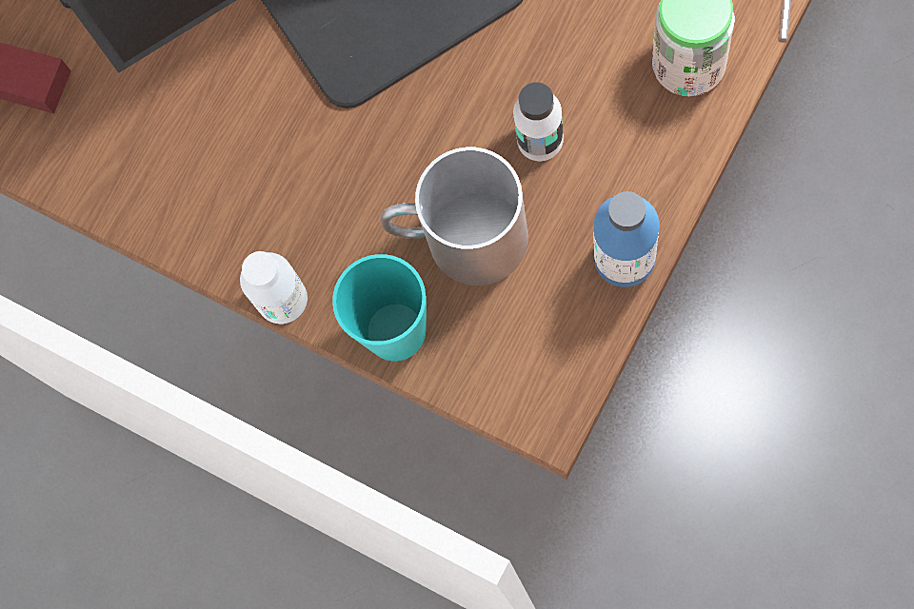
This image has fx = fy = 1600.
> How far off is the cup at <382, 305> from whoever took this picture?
143 cm
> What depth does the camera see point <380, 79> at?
148 cm
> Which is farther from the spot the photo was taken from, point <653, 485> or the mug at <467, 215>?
Point <653, 485>
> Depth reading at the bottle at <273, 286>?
136 cm
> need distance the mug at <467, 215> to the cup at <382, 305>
11 cm
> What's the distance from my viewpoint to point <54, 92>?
150 cm
